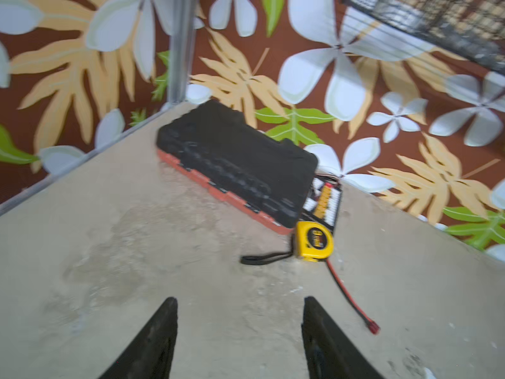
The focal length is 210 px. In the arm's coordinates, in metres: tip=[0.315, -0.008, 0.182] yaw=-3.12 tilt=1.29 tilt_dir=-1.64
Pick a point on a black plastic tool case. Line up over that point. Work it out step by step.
Black plastic tool case: at (234, 158)
Spot straight below the gripper: (185, 376)
Offset right in the picture ≈ 0.027 m
Offset up in the picture ≈ 0.254 m
Picture right, in the arm's axes = (cos(yaw), sin(yaw)) = (cos(-3.12), sin(-3.12)) = (-1.000, -0.022)
Picture up, in the arm's axes = (-sin(yaw), cos(yaw)) = (0.022, -1.000)
Move = offset right × picture right + offset up × picture up = 0.027 × (-1.000, -0.022) + 0.254 × (0.022, -1.000) = (-0.021, -0.255) m
Goal = tip + move = (0.315, -0.008) + (-0.021, -0.255) = (0.294, -0.263) m
Length of the move = √((-0.021)² + (-0.255)²) = 0.256 m
Lined up already (within 0.02 m)? 0.256 ≥ 0.02, so no
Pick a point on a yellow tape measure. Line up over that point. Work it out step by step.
Yellow tape measure: at (313, 239)
Spot straight below the gripper: (185, 376)
Offset right in the picture ≈ 0.165 m
Offset up in the picture ≈ 0.155 m
Picture right, in the arm's axes = (cos(yaw), sin(yaw)) = (cos(-3.12), sin(-3.12)) = (-1.000, -0.022)
Picture up, in the arm's axes = (-sin(yaw), cos(yaw)) = (0.022, -1.000)
Move = offset right × picture right + offset up × picture up = 0.165 × (-1.000, -0.022) + 0.155 × (0.022, -1.000) = (-0.162, -0.159) m
Goal = tip + move = (0.315, -0.008) + (-0.162, -0.159) = (0.153, -0.167) m
Length of the move = √((-0.162)² + (-0.159)²) = 0.227 m
Lined up already (within 0.02 m)? 0.227 ≥ 0.02, so no
